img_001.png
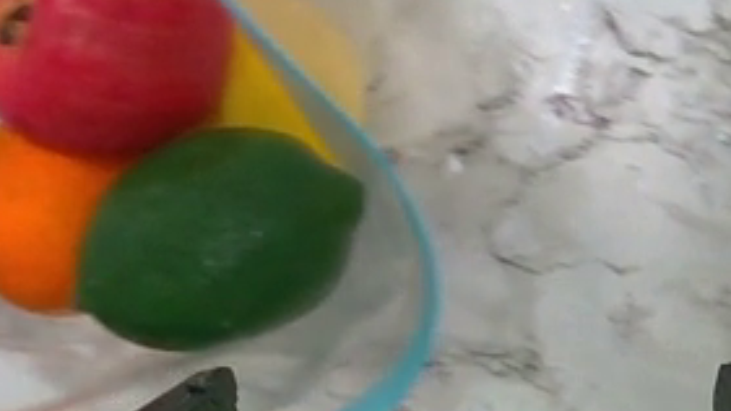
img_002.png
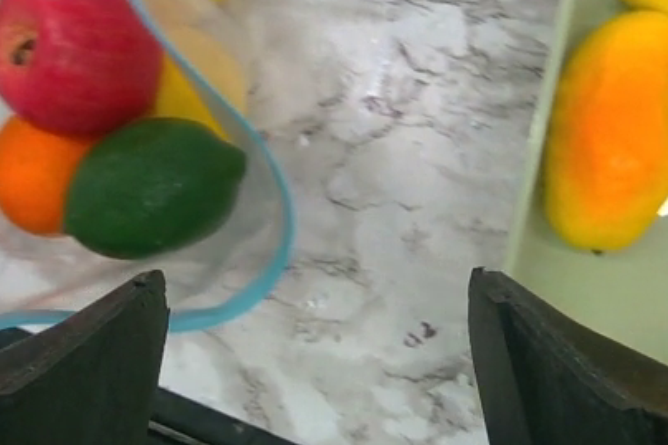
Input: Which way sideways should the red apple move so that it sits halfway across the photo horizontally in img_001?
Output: right
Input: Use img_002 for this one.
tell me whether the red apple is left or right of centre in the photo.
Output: left
